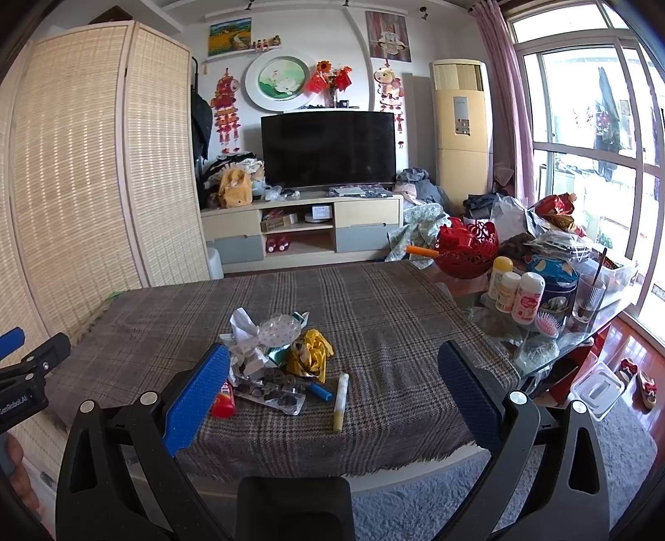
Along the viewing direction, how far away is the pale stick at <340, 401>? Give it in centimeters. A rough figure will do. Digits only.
32
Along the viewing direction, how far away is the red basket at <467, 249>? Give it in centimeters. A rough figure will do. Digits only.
59
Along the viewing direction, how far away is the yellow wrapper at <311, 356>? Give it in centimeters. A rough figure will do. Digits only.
35
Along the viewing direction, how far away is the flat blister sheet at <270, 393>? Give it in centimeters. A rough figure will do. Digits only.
33
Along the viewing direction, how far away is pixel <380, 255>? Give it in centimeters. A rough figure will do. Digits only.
182
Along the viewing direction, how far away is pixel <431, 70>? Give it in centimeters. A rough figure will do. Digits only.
148
